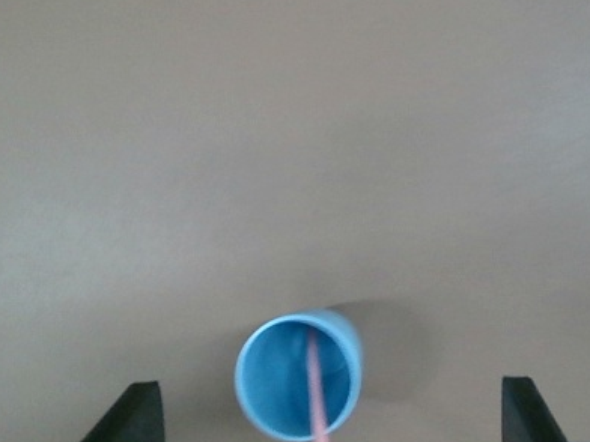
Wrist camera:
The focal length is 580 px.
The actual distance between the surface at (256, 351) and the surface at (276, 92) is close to 8 inches.
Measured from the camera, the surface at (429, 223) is 18 inches away.
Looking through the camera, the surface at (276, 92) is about 19 inches away.
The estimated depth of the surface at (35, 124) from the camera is 21 inches.
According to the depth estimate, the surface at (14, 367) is 21 inches from the camera.
